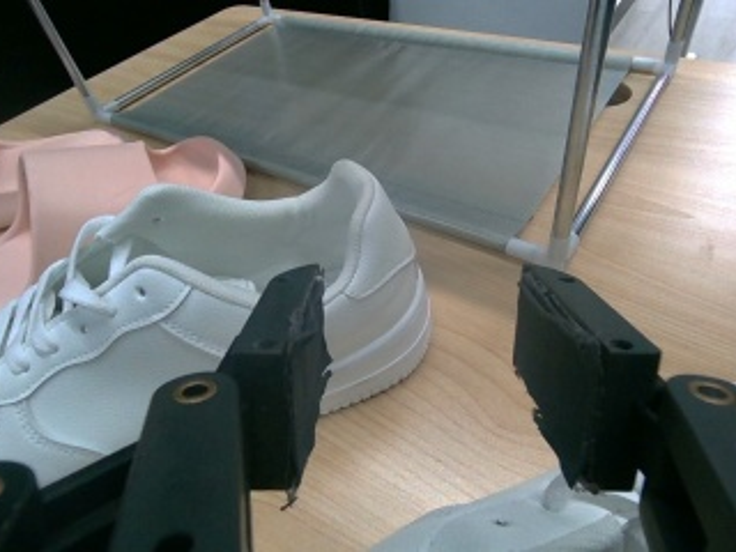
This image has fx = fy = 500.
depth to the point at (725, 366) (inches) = 9
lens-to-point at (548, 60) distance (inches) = 18
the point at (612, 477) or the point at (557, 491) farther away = point at (557, 491)
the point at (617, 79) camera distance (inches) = 16
